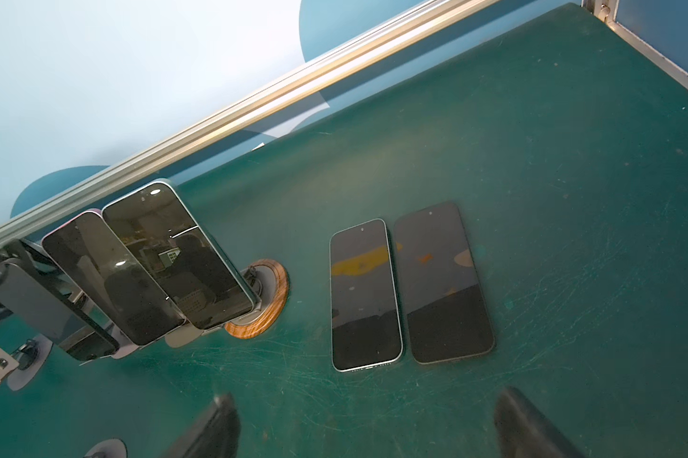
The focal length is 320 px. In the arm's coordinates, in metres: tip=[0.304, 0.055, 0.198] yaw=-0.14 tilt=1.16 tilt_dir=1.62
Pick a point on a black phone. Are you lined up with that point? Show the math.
Black phone: at (151, 220)
Spot straight below the gripper: (458, 454)
Gap right in the image ≈ -0.213 m
Gap up in the image ≈ 0.157 m
Image right, in the arm's axes = (cos(yaw), sin(yaw)) = (cos(-0.14), sin(-0.14)) = (0.990, -0.140)
Image up, in the arm's axes = (-sin(yaw), cos(yaw)) = (0.140, 0.990)
Move = gap right · image right + gap up · image up = -0.213 · (0.990, -0.140) + 0.157 · (0.140, 0.990) = (-0.189, 0.185) m
Goal = tip + move = (0.304, 0.055) + (-0.189, 0.185) = (0.115, 0.240) m
Length of the move = √((-0.189)² + 0.185²) = 0.264 m
Lined up (within 0.02 m)? 0.264 ≥ 0.02, so no
